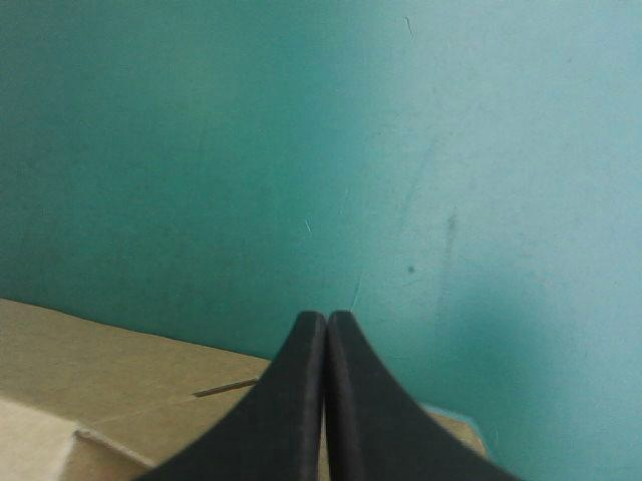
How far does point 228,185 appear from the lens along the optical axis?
36.1cm

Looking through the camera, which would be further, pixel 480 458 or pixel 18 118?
pixel 18 118

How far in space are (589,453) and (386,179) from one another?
0.623 ft

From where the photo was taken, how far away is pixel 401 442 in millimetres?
68

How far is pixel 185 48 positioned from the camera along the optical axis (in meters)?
0.391

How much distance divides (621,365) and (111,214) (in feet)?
1.170

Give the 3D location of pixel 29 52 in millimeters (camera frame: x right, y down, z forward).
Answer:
(-259, -147, 446)

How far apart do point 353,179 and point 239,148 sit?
91 mm

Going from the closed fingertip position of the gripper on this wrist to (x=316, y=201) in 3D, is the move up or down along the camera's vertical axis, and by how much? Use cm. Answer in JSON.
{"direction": "up", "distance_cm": 4.3}

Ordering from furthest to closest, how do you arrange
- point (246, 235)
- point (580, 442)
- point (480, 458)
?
point (246, 235) > point (580, 442) > point (480, 458)

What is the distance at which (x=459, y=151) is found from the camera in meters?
0.312

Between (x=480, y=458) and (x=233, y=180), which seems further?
(x=233, y=180)

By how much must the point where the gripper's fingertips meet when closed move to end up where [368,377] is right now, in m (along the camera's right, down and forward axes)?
(0.007, -0.004, -0.035)

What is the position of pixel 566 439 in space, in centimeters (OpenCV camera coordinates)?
(13.3, 12.1, 27.1)

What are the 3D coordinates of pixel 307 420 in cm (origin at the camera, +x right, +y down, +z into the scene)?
(-0.2, 3.1, 7.5)

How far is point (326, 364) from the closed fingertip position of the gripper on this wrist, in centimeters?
2.4

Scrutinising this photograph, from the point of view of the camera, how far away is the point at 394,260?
0.315 metres

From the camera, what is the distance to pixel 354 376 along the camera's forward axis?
0.289 feet

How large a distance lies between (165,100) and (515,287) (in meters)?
0.288

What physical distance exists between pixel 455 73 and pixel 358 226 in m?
0.117

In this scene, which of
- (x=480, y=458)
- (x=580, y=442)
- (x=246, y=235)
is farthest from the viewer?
(x=246, y=235)

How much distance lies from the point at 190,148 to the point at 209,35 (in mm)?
90

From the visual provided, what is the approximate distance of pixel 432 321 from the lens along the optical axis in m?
0.302

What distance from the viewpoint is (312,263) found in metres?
0.332

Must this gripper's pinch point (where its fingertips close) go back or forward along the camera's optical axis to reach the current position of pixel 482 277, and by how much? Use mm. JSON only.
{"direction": "forward", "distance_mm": 174}

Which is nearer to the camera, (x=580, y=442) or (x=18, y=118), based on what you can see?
(x=580, y=442)

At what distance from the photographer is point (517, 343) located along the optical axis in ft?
0.936
